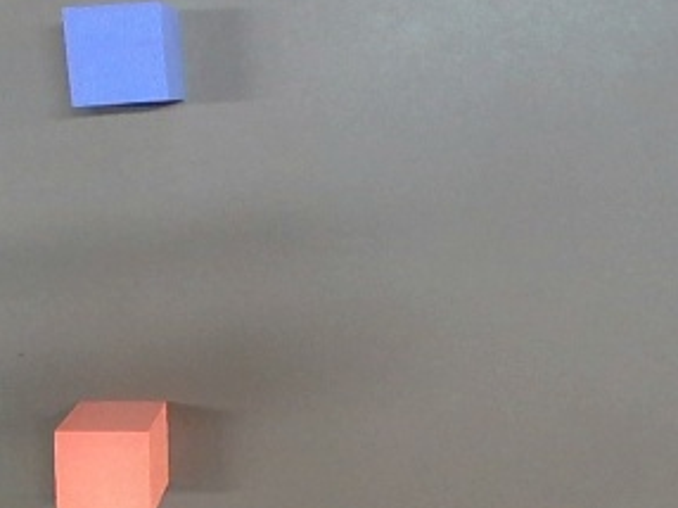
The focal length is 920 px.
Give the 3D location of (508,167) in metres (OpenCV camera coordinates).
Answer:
(0.114, -0.059, 0.618)

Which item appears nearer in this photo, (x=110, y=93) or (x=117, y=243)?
(x=110, y=93)

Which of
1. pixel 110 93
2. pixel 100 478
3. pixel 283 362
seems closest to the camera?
pixel 110 93

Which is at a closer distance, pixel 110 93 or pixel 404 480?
pixel 110 93

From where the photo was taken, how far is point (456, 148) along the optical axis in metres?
0.62

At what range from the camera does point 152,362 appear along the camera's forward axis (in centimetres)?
64.9

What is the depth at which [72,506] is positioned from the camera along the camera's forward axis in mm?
608

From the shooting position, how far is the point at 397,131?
61.5 cm

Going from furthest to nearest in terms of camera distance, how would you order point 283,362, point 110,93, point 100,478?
point 283,362
point 100,478
point 110,93

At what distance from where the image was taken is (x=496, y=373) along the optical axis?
64.6 centimetres

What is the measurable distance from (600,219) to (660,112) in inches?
3.21

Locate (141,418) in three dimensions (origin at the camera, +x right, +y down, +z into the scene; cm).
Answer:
(-13.3, 11.0, 62.1)

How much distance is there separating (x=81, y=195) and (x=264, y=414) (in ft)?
0.65

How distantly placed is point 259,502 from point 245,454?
37 mm

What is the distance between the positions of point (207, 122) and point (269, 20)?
0.261 feet

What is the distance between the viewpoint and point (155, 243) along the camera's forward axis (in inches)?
24.90

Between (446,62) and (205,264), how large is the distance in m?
0.21

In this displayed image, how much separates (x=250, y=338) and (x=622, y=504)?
0.29m

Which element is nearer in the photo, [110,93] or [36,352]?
[110,93]

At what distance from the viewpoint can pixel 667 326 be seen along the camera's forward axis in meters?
0.64

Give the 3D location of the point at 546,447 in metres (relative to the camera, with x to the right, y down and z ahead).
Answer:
(0.147, 0.136, 0.656)

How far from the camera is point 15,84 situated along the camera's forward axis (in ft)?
2.01

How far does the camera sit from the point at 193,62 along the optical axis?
1.995 feet
